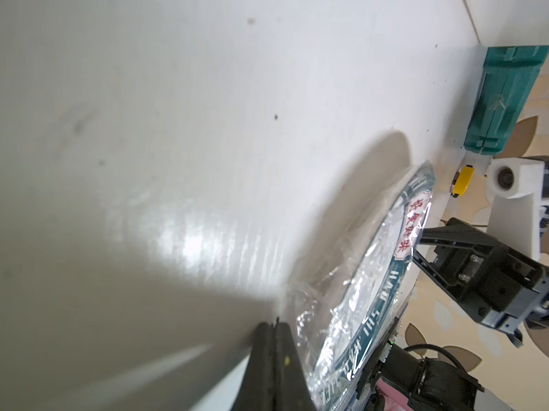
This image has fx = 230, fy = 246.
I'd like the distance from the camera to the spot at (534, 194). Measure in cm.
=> 22.6 cm
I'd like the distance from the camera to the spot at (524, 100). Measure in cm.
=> 35.5 cm
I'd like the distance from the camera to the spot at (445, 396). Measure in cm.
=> 37.9 cm
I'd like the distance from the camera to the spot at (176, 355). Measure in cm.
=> 6.6 cm
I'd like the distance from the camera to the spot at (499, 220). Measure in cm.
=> 25.7 cm
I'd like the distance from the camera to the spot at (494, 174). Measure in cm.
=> 25.1 cm
